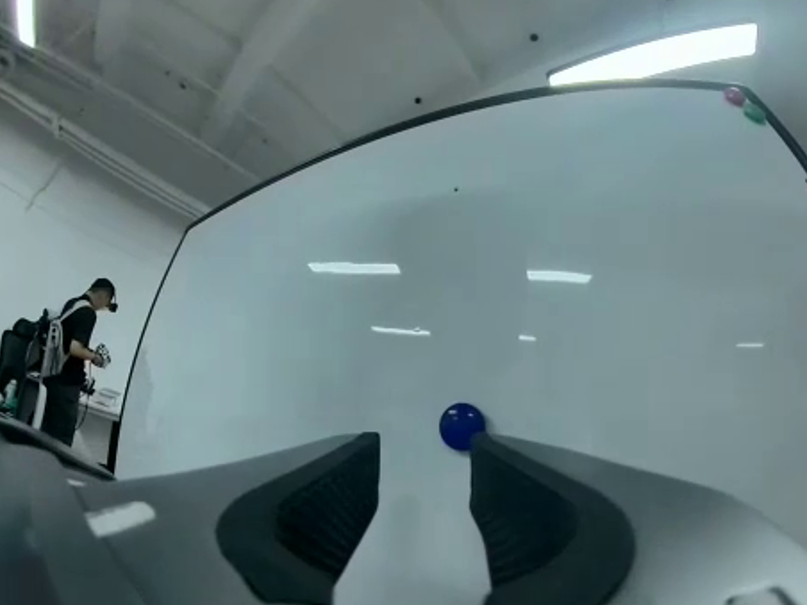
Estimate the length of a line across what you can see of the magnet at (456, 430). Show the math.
Real size ≈ 2.9 cm
Edges: (446, 443), (476, 407)
Size in the image = √((476 − 446)² + (443 − 407)²) = 47 px
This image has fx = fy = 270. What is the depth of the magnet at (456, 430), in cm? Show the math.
Depth = focal length × real size / size in the image = 270 × 2.9 / 47 = 16.7 cm
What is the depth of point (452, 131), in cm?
28.8
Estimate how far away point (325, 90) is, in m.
2.00
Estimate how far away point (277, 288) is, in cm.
29.6
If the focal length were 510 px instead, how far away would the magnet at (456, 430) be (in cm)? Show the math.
Depth = focal length × real size / size in the image = 510 × 2.9 / 47 = 31.5 cm
